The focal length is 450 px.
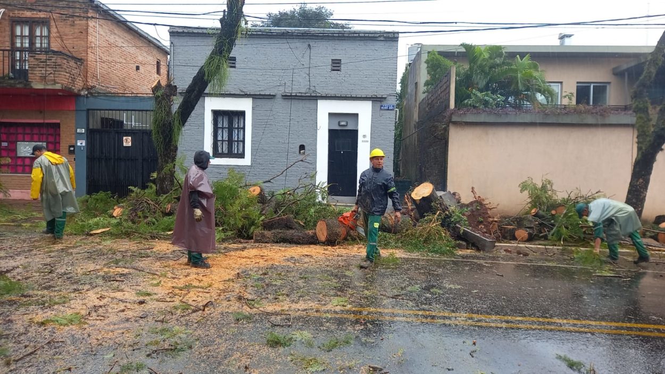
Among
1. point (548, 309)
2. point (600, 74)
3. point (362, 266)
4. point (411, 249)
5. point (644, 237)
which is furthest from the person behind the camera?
point (600, 74)

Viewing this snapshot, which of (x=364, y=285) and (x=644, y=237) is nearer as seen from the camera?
(x=364, y=285)

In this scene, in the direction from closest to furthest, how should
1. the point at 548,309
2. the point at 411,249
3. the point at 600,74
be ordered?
the point at 548,309 → the point at 411,249 → the point at 600,74

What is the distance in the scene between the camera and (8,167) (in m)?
14.4

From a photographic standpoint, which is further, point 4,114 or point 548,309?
point 4,114

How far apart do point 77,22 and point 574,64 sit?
56.1ft

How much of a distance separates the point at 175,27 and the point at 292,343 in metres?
12.2

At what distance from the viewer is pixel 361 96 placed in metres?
13.6

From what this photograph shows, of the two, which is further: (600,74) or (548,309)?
(600,74)

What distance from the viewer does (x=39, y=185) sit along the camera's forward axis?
7504mm

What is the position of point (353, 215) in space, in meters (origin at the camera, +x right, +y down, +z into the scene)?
(0.35, 0.48, 7.50)

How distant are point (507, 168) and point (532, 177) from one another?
65cm

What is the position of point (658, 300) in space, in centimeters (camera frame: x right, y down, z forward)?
(408, 142, 558)

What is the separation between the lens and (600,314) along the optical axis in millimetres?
5004

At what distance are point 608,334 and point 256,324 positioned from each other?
3.44 meters

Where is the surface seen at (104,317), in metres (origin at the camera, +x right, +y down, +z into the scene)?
(-2.26, 1.29, 4.41)

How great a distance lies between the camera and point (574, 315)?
4941 mm

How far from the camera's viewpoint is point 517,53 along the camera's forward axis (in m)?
15.9

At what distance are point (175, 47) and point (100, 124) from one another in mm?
3648

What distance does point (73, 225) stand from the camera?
30.4ft

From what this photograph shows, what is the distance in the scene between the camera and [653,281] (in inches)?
261

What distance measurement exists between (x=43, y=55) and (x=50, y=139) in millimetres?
2739

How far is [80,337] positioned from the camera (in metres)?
3.94
